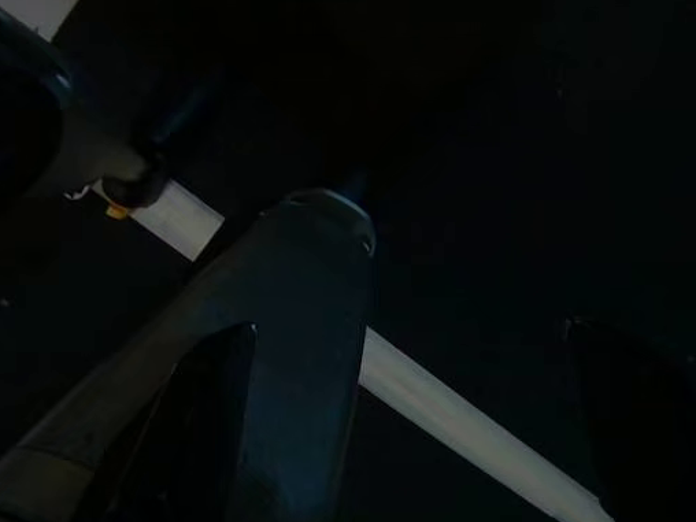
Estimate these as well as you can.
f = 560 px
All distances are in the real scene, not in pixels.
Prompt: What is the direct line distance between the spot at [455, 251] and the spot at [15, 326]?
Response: Close to 46.7 centimetres.

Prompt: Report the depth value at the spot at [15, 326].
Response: Depth: 60.1 centimetres.

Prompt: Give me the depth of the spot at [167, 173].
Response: I'd say 52.2 centimetres.

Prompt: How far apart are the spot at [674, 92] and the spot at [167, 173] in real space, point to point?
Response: 46.2 centimetres

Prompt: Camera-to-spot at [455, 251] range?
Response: Roughly 52.3 centimetres.

